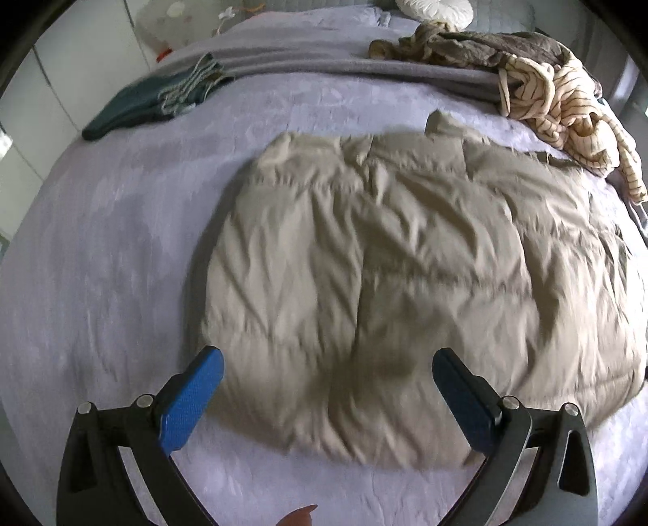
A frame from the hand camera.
> Need to know the nearer one: the tan puffy coat at (405, 275) or the surface at (485, 115).
It's the tan puffy coat at (405, 275).
> Need to know the nearer one: the surface at (201, 288) or the surface at (284, 380).
It's the surface at (284, 380).
> Need to know the nearer one: the surface at (359, 369) or the surface at (483, 427).
It's the surface at (483, 427).
> Need to know the nearer one: the surface at (308, 323) or the surface at (351, 119).
It's the surface at (308, 323).
